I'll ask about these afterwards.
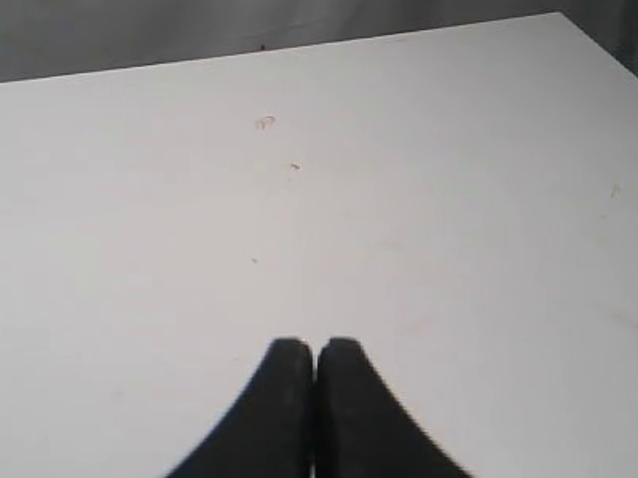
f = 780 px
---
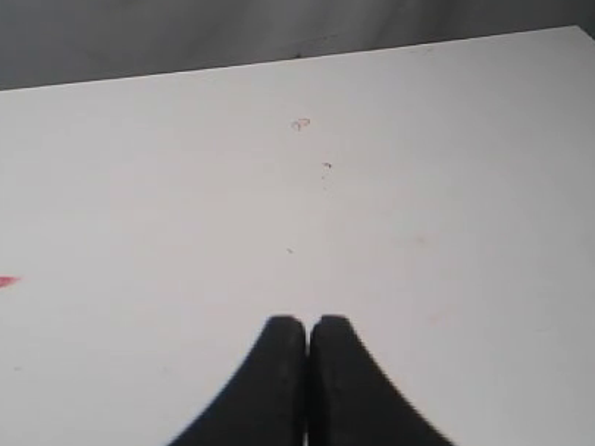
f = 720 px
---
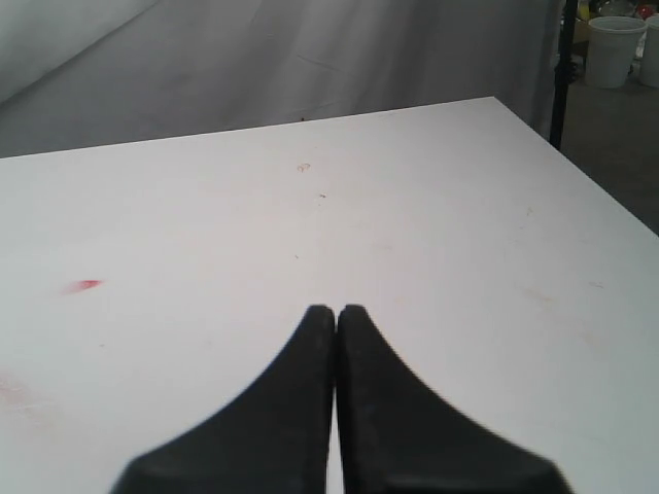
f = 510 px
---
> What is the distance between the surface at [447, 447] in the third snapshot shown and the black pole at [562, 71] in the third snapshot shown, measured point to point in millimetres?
1018
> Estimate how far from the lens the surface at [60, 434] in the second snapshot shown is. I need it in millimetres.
339
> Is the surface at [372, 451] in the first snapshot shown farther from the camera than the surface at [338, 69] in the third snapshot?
No.
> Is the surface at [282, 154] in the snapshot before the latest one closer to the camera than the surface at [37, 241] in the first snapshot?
No.
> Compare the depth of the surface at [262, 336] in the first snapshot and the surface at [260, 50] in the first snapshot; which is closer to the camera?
surface at [262, 336] in the first snapshot
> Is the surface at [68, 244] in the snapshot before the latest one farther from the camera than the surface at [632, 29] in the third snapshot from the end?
No.
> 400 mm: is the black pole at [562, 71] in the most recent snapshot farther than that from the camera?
Yes.
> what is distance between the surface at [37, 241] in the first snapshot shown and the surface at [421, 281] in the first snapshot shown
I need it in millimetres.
227
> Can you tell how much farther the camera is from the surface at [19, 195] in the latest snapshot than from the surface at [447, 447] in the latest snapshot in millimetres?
502
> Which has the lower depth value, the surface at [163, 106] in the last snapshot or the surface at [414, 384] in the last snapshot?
surface at [414, 384] in the last snapshot
